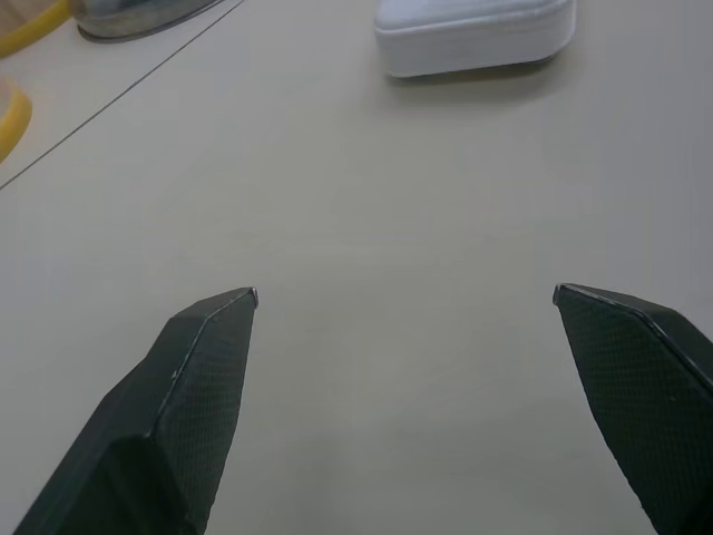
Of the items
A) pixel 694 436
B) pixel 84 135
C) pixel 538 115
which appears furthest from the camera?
pixel 84 135

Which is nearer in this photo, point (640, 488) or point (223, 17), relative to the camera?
point (640, 488)

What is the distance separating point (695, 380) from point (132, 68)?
1.102ft

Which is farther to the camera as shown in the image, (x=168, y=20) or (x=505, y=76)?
(x=168, y=20)

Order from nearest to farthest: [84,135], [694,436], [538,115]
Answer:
[694,436]
[538,115]
[84,135]

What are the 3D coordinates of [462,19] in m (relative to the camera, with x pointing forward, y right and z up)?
(0.167, 0.041, 0.096)

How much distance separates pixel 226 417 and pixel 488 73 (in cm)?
18.0

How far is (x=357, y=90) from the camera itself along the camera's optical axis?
0.210 metres

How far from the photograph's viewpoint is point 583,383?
0.298ft

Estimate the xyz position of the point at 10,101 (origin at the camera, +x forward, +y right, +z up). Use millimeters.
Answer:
(288, -230, 112)

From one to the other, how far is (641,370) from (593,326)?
15 millimetres

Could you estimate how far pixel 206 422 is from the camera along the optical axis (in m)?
0.070

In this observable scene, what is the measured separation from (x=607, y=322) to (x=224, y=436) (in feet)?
0.236

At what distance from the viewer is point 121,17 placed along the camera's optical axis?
30.2 centimetres

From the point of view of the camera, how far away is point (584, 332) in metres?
0.090

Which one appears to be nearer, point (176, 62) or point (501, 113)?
point (501, 113)

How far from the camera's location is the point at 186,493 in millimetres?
62

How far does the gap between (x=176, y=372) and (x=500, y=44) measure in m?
0.172

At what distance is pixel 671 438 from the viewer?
0.065m

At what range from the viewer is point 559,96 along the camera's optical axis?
0.178 metres

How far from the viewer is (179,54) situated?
0.934 ft

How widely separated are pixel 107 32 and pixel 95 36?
0.085 ft

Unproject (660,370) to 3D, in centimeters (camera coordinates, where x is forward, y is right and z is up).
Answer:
(6.7, 4.7, -1.6)
